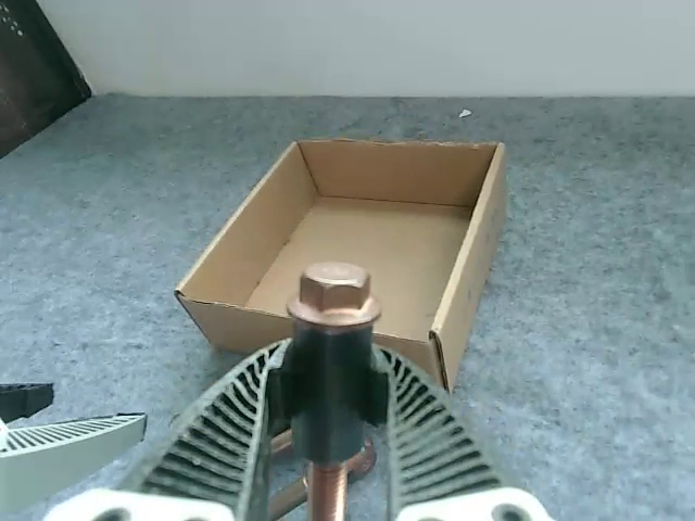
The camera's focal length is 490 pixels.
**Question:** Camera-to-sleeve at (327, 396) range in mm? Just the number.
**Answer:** 113

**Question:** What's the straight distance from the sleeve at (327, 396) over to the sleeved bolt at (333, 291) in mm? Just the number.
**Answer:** 26

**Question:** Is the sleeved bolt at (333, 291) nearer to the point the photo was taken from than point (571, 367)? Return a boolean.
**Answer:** True

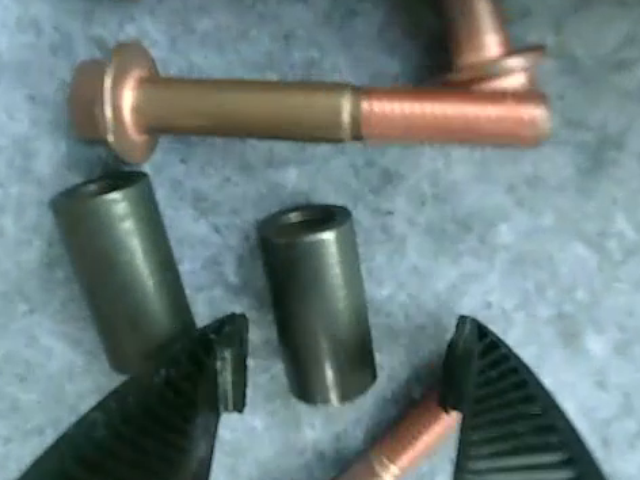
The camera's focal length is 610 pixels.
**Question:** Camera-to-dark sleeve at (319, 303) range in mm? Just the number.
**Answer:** 109

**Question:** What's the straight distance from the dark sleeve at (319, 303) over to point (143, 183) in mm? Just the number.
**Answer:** 37

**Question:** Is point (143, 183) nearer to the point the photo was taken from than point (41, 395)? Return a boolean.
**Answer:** True

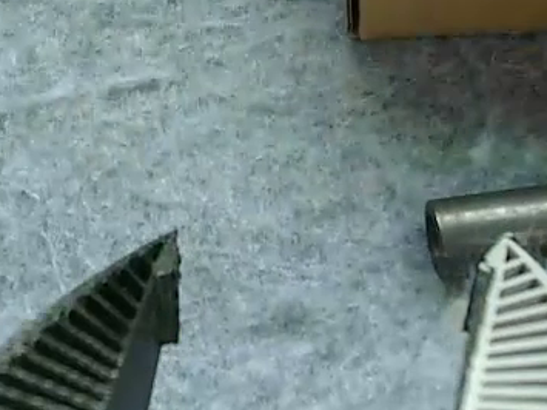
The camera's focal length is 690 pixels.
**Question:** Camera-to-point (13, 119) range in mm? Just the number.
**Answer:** 187

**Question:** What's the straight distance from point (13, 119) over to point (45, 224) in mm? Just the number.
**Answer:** 33

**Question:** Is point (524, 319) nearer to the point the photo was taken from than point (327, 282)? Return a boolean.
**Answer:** True

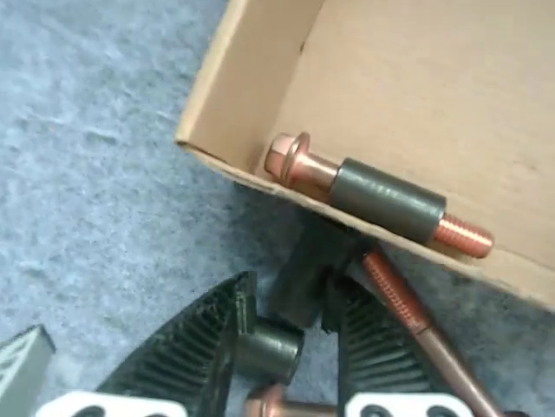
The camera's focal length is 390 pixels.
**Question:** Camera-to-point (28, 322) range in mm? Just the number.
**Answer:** 161

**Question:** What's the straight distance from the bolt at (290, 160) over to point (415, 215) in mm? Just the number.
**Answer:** 42

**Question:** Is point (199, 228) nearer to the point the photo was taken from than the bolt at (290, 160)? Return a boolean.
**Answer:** False

